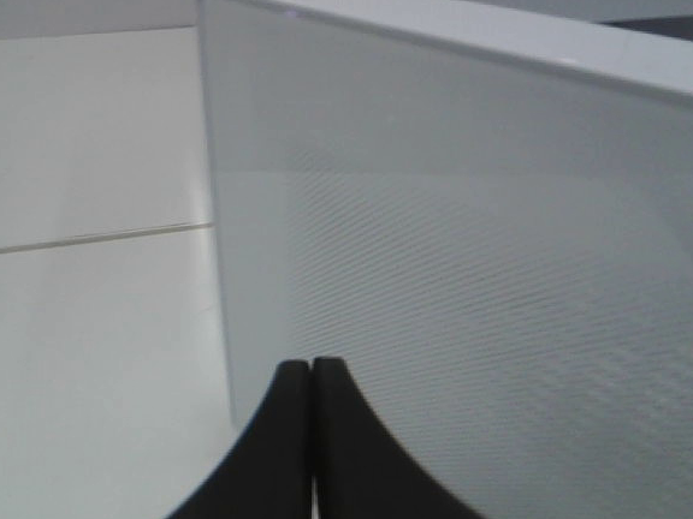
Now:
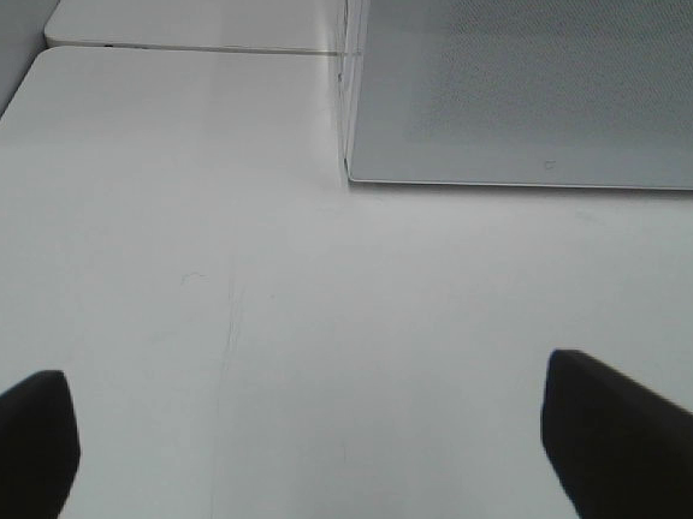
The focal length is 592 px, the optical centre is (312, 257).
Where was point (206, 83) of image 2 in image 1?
[34, 298]
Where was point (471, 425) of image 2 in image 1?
out of view
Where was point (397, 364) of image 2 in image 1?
out of view
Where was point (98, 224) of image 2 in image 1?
out of view
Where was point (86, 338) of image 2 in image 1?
out of view
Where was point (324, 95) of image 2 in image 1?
[207, 288]
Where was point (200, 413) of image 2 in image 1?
out of view
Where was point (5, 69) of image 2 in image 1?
out of view
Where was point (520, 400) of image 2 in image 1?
out of view
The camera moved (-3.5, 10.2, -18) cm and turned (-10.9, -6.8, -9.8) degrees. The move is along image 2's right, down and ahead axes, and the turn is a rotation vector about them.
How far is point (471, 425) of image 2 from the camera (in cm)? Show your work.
Same point in image 1: out of view, so can't triangulate
Depth ≈ 39.3 cm
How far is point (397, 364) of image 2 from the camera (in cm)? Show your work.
Same point in image 1: out of view, so can't triangulate
Depth ≈ 42.2 cm
